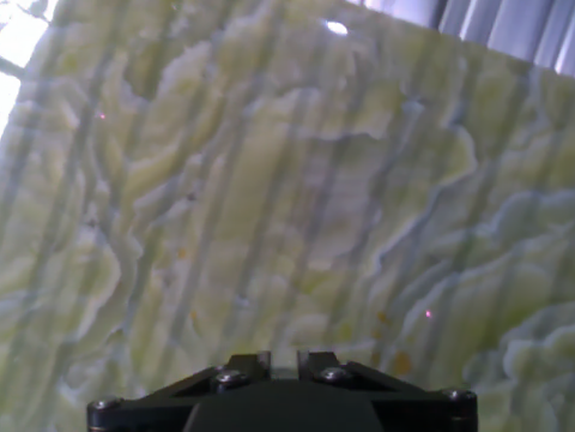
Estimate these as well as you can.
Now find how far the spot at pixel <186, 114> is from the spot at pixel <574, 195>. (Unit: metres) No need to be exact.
Best guess: 0.31 m.
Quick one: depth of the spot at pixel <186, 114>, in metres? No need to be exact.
Roughly 0.42 m.
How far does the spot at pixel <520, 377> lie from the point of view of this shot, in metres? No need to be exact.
0.43 m from the camera.
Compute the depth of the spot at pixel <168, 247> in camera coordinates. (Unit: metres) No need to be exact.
Estimated at 0.43 m.
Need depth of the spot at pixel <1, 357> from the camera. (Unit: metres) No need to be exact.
That's 0.44 m.
